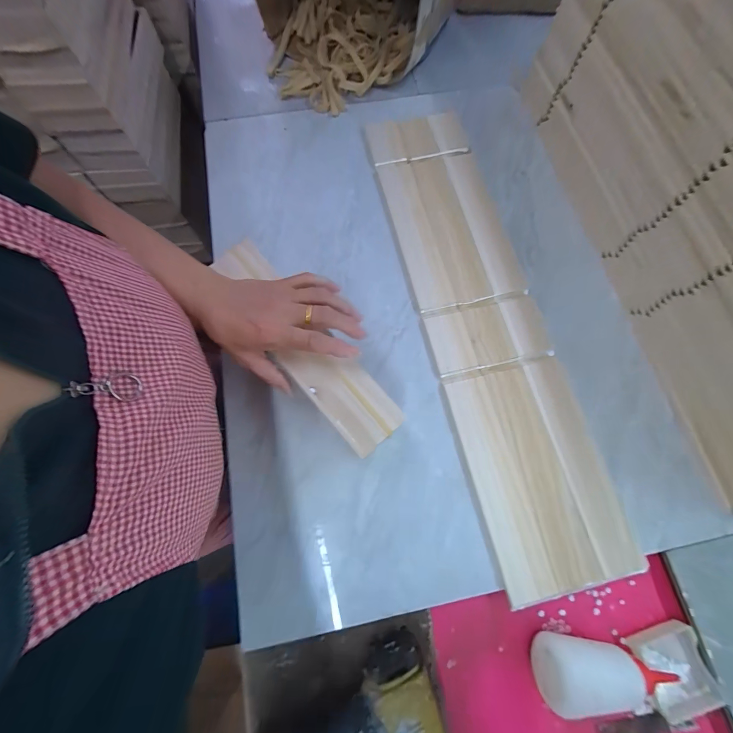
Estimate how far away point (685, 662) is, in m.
0.344
